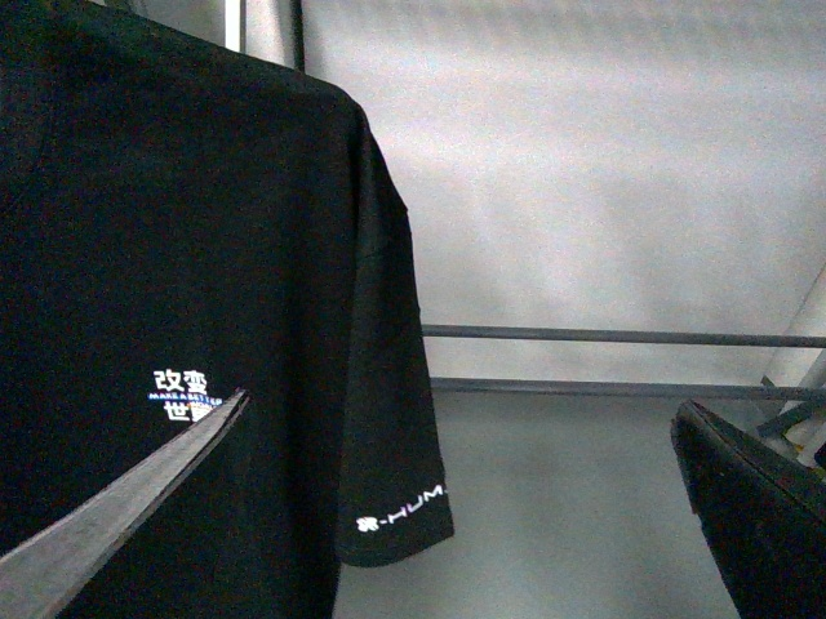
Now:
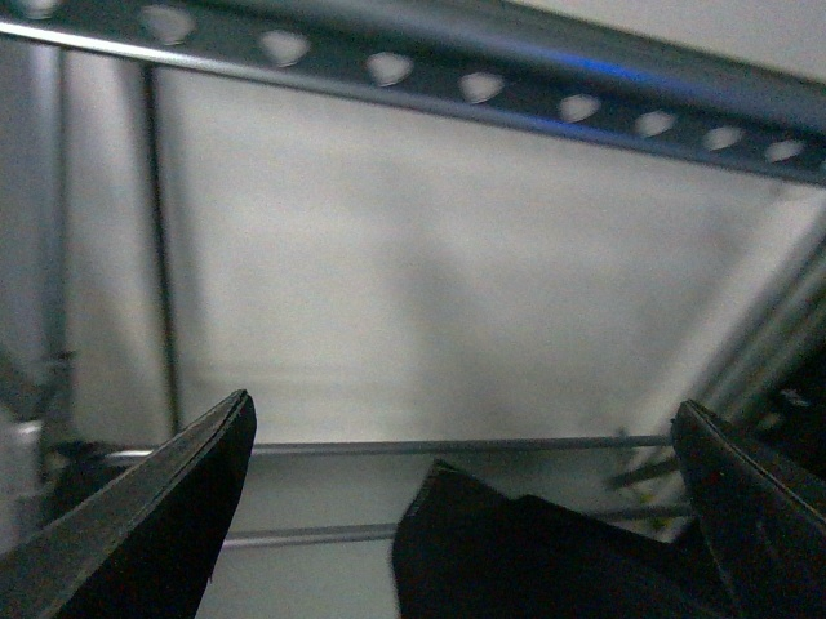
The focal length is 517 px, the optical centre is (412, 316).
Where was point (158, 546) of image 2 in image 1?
on the gripper
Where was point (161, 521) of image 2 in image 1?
on the gripper
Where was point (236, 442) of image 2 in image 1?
on the gripper
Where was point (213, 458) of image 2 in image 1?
on the gripper
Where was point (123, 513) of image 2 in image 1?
on the gripper
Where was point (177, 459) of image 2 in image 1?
on the gripper
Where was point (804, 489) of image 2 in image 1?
on the gripper
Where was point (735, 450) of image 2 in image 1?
on the gripper
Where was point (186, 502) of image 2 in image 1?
on the gripper
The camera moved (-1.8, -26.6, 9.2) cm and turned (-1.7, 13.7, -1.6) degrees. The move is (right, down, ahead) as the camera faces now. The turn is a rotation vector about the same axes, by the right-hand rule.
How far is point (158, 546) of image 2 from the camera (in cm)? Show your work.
Match in image 1: it moves with the camera, so can't triangulate
Estimated depth ~ 6.8 cm
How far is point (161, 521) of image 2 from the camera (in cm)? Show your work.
Match in image 1: it moves with the camera, so can't triangulate
Estimated depth ~ 6.8 cm
